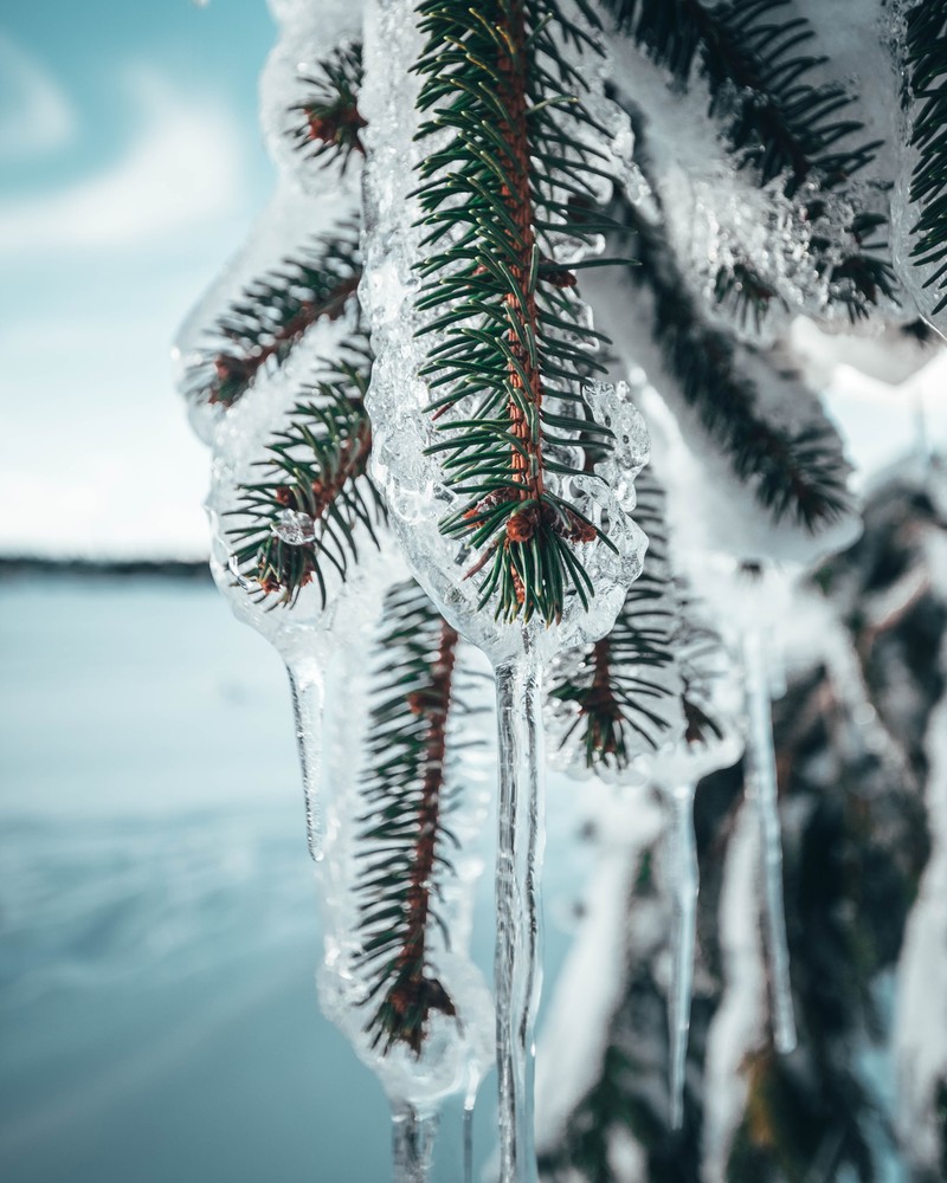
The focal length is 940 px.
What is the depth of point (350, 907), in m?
0.151
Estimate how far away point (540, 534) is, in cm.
10.2
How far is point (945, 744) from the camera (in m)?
0.339
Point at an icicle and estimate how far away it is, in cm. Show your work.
Pixel: (768, 831)
Edges: (751, 628), (786, 1051)
Span in the image = √((786 − 751)² + (1051 − 628)²) = 424 px
Physical span ≈ 11.5 cm
Distance = focal length × physical span / span in the image = 940 × 11.5 / 424 = 25.5 cm
